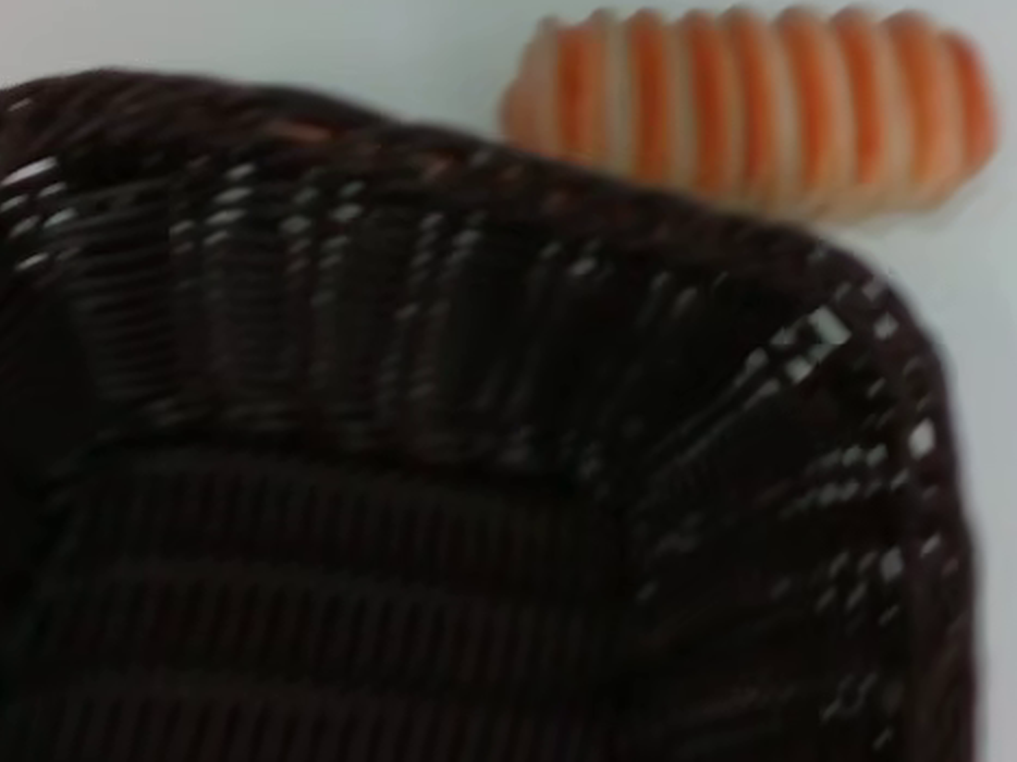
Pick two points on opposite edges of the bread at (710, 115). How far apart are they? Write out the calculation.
Real size: about 14.4 cm
Endpoints: (501, 115), (994, 115)
Size in pixels = 994 - 501 = 493 px
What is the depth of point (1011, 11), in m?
0.462
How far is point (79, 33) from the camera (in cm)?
36.0
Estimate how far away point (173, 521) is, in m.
0.299
